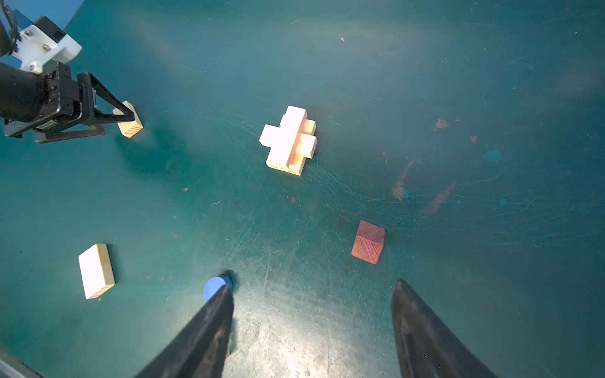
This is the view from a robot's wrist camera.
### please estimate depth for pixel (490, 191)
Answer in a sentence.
Seen from the camera, pixel (490, 191) lies at a depth of 0.248 m.

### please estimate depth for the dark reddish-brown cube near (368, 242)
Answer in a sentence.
Seen from the camera, the dark reddish-brown cube near (368, 242) lies at a depth of 0.236 m.

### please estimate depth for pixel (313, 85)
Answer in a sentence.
Seen from the camera, pixel (313, 85) lies at a depth of 0.336 m.

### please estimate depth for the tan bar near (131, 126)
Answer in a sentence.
Seen from the camera, the tan bar near (131, 126) lies at a depth of 0.353 m.

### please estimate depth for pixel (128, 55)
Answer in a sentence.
Seen from the camera, pixel (128, 55) lies at a depth of 0.436 m.

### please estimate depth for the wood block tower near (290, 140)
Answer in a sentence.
Seen from the camera, the wood block tower near (290, 140) lies at a depth of 0.264 m.

